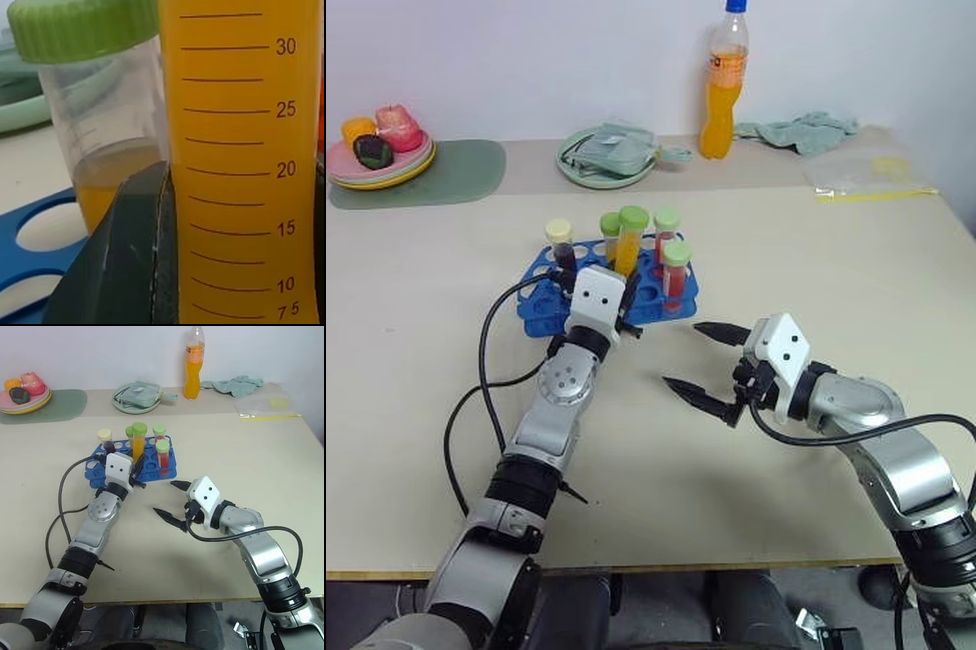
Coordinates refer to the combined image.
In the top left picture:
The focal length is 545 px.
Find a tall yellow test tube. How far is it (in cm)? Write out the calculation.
Position in the image: (244, 72)
Edge pixels: (169, 123), (316, 123)
Apparent size = 316 - 169 = 147 px
Physical size ≈ 2.3 cm
Distance = focal length × physical size / apparent size = 545 × 2.3 / 147 = 8.5 cm
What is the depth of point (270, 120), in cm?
8.0
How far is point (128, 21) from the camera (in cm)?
12.3
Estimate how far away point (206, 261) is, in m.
0.090
